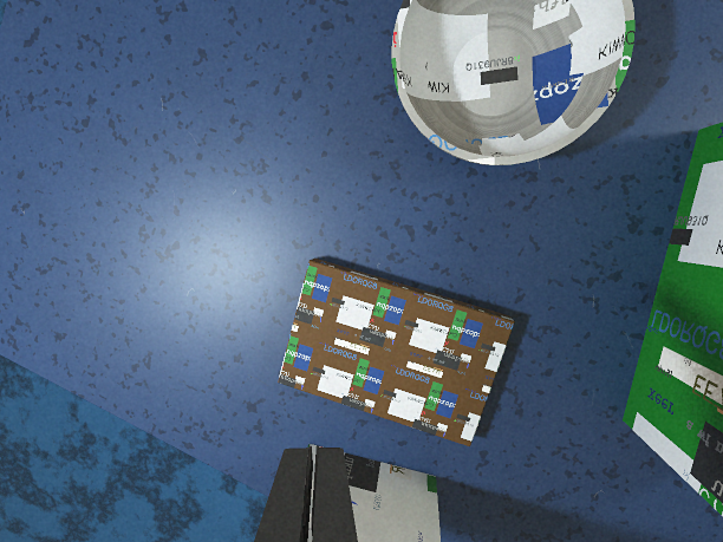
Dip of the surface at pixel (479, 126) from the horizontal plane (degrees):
37°
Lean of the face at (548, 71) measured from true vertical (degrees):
55°
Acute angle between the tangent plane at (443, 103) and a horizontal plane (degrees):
38°
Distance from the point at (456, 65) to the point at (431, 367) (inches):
8.6 in
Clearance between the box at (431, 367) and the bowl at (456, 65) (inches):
3.8 in
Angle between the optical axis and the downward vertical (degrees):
10°
